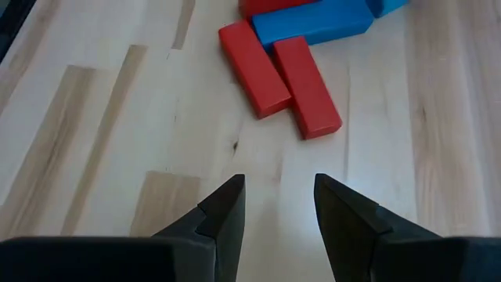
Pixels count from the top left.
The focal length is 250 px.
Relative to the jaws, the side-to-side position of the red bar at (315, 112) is 0.029 meters to the right.
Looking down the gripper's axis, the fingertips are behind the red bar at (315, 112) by 0.068 meters.
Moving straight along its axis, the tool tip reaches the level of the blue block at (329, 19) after 0.117 meters.
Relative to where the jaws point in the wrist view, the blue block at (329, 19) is 0.076 meters up.
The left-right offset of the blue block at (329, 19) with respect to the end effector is 0.046 meters to the right.
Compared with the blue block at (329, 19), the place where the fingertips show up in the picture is lower.
